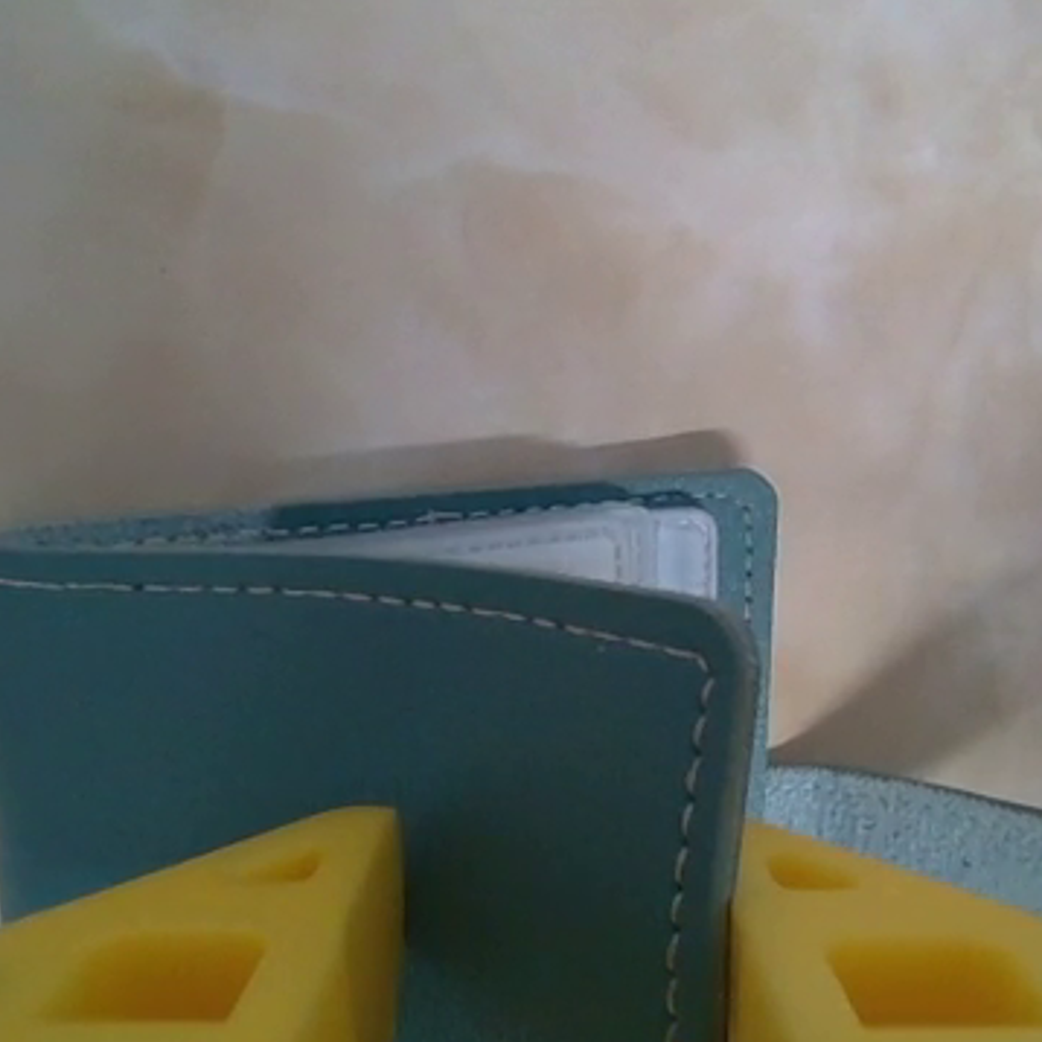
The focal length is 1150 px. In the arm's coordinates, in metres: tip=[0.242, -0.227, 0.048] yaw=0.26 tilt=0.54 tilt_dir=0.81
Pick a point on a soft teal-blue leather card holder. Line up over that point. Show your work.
Soft teal-blue leather card holder: pixel (196, 679)
Spot straight below the gripper: (546, 867)
Offset right in the image ≈ -0.025 m
Offset up in the image ≈ 0.016 m
Image right, in the arm's axes = (cos(yaw), sin(yaw)) = (cos(0.26), sin(0.26)) = (0.966, 0.257)
Image up, in the arm's axes = (-sin(yaw), cos(yaw)) = (-0.257, 0.966)
Move = offset right · image right + offset up · image up = -0.025 · (0.966, 0.257) + 0.016 · (-0.257, 0.966) = (-0.028, 0.009) m
Goal = tip + move = (0.242, -0.227) + (-0.028, 0.009) = (0.214, -0.218) m
Length of the move = √((-0.028)² + 0.009²) = 0.029 m
Lined up to begin with (within 0.02 m)? 0.029 ≥ 0.02, so no
